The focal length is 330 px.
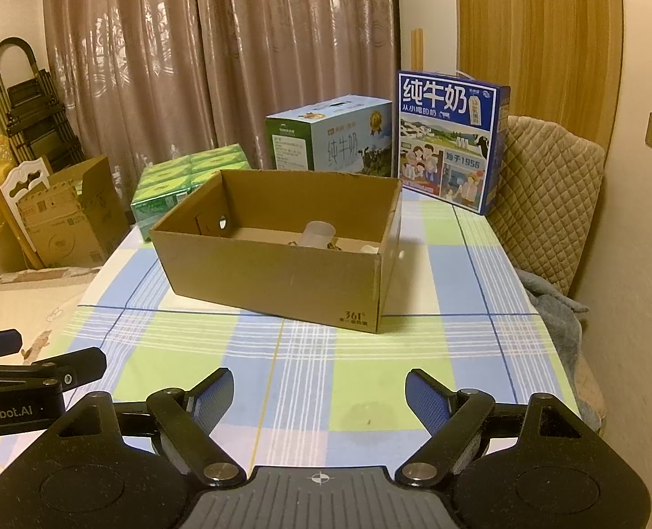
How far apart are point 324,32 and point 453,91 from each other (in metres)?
0.992

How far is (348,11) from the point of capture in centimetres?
117.5

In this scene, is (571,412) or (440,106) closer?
(571,412)

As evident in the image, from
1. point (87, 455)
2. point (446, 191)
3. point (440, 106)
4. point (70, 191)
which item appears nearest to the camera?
point (87, 455)

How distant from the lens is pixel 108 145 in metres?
1.554

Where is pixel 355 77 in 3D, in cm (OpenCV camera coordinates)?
(13.5, -86.2, 137.6)

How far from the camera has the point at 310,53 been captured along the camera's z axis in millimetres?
1320

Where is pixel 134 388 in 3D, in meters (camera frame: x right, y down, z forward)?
(-0.256, 0.160, 0.375)

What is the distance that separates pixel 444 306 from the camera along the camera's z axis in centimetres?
47.0

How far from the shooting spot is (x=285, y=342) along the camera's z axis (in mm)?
436

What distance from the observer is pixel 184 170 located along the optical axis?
2.355ft

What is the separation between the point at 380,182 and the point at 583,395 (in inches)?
30.05

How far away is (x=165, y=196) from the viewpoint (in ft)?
2.043

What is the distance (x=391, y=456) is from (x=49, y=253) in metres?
1.530

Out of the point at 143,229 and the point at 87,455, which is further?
the point at 143,229

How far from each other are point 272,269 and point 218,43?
4.485 feet

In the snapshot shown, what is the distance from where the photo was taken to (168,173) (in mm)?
716

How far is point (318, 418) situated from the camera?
342 mm

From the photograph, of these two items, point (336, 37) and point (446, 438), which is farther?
point (336, 37)

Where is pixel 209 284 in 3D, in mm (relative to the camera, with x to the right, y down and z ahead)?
(-171, 28, 475)

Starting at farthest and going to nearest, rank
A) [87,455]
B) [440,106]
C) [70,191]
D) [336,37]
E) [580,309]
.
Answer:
[336,37] > [70,191] > [580,309] > [440,106] > [87,455]

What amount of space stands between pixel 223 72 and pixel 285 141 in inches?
40.49

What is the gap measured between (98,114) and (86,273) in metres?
1.018
